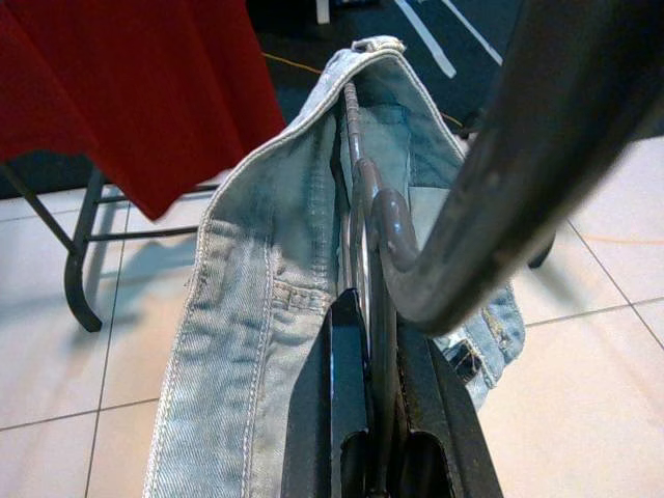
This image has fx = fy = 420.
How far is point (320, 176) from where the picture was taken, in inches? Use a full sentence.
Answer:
Relative to the camera, point (320, 176) sits at a depth of 5.7 in.
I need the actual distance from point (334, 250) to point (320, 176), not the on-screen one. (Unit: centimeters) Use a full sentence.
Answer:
From point (334, 250) to point (320, 176) it is 2.6 cm.
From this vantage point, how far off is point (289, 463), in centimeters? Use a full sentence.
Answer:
The z-distance from the camera to point (289, 463) is 6.4 cm.
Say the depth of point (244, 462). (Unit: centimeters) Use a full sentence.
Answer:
Looking through the camera, point (244, 462) is about 10.2 cm away.
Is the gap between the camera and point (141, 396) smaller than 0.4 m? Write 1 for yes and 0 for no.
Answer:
0
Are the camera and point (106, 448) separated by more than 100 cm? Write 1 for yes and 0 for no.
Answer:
0
